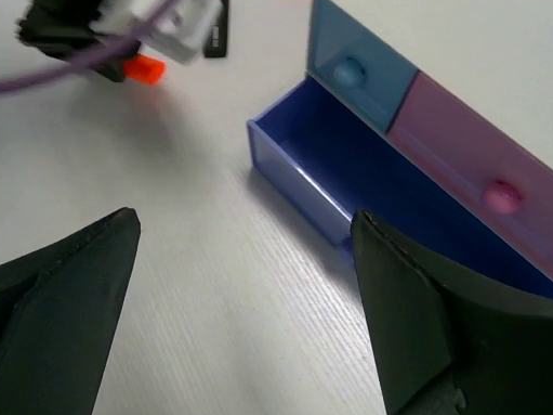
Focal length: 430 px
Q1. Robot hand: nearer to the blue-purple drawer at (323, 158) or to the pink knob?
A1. pink knob

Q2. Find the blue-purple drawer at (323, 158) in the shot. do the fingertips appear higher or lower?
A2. lower

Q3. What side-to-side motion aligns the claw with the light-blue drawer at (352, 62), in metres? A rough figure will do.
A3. right by 0.06

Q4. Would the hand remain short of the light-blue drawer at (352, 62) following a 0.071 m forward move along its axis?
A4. yes

